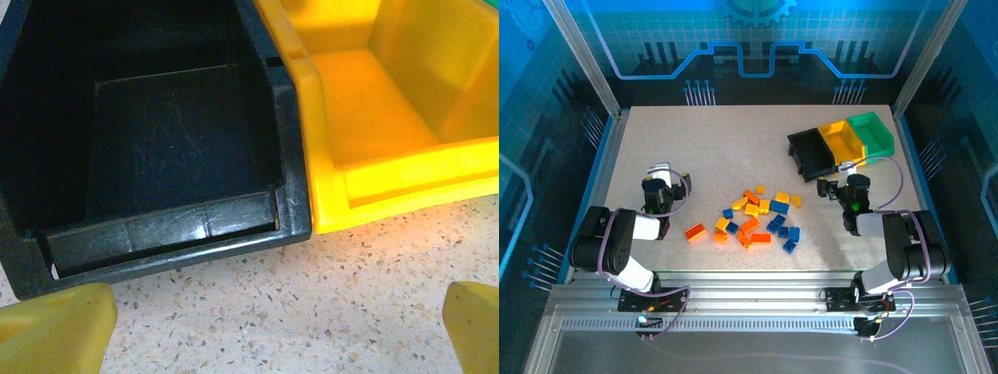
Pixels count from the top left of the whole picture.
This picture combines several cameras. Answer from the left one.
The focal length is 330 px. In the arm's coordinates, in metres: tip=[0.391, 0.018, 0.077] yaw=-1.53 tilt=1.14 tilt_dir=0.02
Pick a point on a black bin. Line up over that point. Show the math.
Black bin: at (170, 242)
Going straight down, the gripper lands at: (271, 351)
Offset right in the picture ≈ -0.043 m
Offset up in the picture ≈ 0.033 m
Picture right, in the arm's axes = (cos(yaw), sin(yaw)) = (cos(-1.53), sin(-1.53)) = (0.041, -0.999)
Picture up, in the arm's axes = (-sin(yaw), cos(yaw)) = (0.999, 0.041)
Move = offset right × picture right + offset up × picture up = -0.043 × (0.041, -0.999) + 0.033 × (0.999, 0.041) = (0.031, 0.044) m
Goal = tip + move = (0.391, 0.018) + (0.031, 0.044) = (0.422, 0.062) m
Distance to move = √(0.031² + 0.044²) = 0.054 m
Already lined up (within 0.02 m)? 0.054 ≥ 0.02, so no
